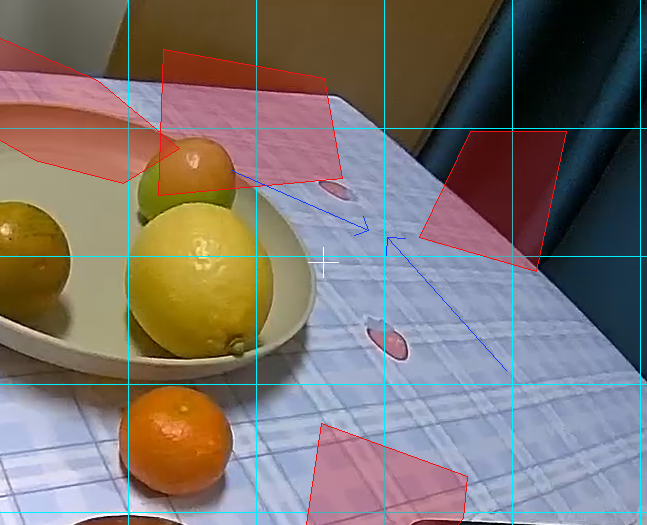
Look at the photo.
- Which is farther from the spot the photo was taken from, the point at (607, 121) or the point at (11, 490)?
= point at (607, 121)
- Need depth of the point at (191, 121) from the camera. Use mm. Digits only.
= 507
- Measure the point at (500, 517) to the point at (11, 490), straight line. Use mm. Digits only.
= 207
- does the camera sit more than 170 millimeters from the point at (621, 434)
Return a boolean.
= True
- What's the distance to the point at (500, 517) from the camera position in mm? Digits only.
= 310
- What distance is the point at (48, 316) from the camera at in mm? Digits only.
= 271
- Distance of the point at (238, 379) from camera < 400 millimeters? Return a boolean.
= True
